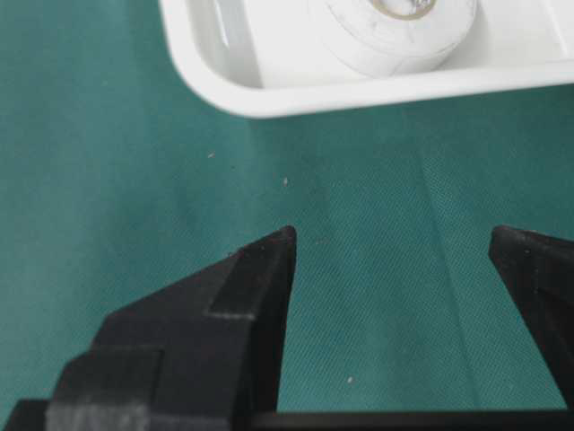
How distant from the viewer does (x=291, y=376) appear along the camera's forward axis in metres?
0.23

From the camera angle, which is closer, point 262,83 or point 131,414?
point 131,414

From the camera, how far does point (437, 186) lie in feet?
0.89

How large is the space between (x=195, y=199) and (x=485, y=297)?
134 millimetres

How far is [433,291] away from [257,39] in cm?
14.1

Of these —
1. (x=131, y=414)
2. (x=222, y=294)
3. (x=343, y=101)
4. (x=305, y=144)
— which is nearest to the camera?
(x=131, y=414)

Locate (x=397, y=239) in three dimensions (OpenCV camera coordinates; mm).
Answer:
(51, 7, 258)

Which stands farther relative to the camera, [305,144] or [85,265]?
[305,144]

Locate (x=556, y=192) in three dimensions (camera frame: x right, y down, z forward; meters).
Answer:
(0.132, -0.015, 0.281)

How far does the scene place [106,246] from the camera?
23.4cm

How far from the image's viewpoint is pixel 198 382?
7.6 cm

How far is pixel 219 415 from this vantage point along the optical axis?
2.78 inches

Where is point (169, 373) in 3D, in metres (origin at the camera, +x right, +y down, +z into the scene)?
(-0.015, 0.020, 0.078)

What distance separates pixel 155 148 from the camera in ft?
0.82

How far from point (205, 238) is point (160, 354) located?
163 mm

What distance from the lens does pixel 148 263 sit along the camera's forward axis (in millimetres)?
235

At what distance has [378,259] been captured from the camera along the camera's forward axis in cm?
25.4

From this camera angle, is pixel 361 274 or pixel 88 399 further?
pixel 361 274

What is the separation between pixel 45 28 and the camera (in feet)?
0.84

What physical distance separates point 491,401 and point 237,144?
0.506 feet

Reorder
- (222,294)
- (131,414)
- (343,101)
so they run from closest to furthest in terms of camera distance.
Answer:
1. (131,414)
2. (222,294)
3. (343,101)

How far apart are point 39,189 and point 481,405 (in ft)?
0.66

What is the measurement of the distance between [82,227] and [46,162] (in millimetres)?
32
